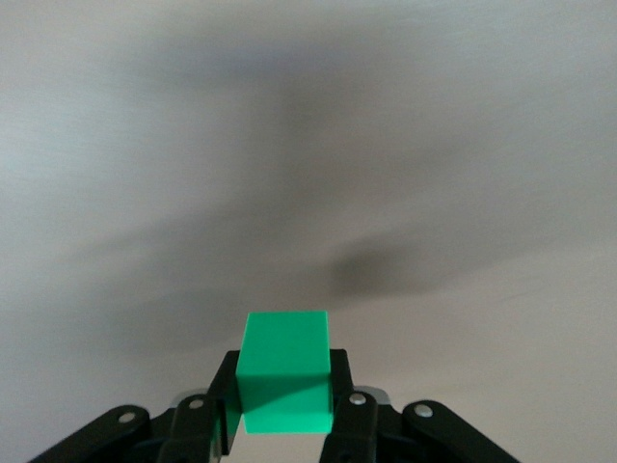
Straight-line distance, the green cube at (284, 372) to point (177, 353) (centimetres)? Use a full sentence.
The 3D distance between the green cube at (284, 372) and point (177, 353) comes to 15.2 centimeters.
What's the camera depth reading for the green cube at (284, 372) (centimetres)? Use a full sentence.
The z-distance from the camera to the green cube at (284, 372) is 13.5 centimeters.
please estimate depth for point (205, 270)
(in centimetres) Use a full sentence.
The distance from the camera to point (205, 270) comes out to 21.9 centimeters.
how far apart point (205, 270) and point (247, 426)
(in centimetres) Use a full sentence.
The actual distance between point (205, 270) and point (247, 426) is close to 9.9 centimeters.
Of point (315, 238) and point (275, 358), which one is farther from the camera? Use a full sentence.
Of point (275, 358) and point (315, 238), the one sitting further away is point (315, 238).
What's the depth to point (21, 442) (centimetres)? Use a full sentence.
From where the picture was taken, point (21, 442) is about 34.0 centimeters away.
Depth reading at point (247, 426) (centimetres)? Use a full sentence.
Point (247, 426) is at a depth of 14.4 centimeters.
